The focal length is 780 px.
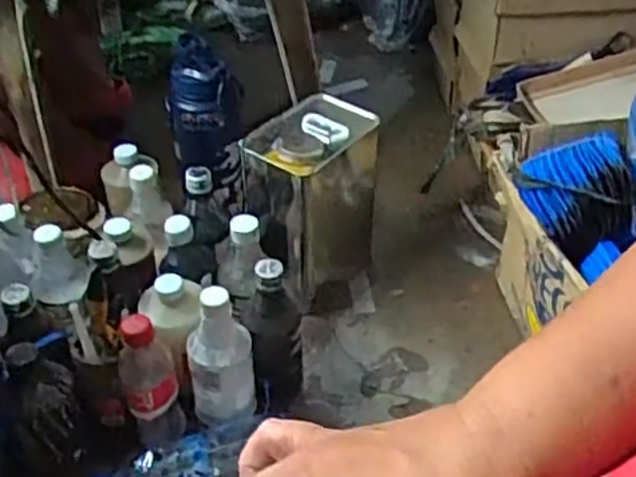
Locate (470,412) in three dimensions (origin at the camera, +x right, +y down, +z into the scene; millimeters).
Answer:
(58, 66, 292)

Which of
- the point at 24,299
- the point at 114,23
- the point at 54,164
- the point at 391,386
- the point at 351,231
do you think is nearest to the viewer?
the point at 24,299

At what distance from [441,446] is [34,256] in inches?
27.95

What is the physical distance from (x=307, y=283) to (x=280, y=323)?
17.2 centimetres

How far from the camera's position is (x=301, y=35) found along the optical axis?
1.099m

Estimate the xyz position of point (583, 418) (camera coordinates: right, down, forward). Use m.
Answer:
(0.095, 0.065, 0.276)

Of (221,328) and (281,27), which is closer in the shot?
(221,328)

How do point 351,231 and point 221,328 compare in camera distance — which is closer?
point 221,328

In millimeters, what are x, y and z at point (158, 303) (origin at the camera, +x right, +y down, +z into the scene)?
(-171, 70, 843)

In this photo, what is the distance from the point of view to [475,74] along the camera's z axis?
1159 mm

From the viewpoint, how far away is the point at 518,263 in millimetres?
929

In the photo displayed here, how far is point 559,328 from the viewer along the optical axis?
0.310 m

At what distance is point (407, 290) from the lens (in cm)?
104.0

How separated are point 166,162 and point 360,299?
0.471 meters

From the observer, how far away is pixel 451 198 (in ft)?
3.795

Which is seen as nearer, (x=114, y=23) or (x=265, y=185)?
(x=265, y=185)

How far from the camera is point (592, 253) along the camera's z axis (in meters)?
0.792

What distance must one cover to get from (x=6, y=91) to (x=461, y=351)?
675 millimetres

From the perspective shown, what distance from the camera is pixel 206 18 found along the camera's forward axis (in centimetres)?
159.3

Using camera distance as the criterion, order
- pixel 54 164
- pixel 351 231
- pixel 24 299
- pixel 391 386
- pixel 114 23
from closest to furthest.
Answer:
pixel 24 299, pixel 391 386, pixel 54 164, pixel 351 231, pixel 114 23

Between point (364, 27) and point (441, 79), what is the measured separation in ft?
0.875

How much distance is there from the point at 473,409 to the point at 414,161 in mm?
1067

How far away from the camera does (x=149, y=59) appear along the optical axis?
60.87 inches
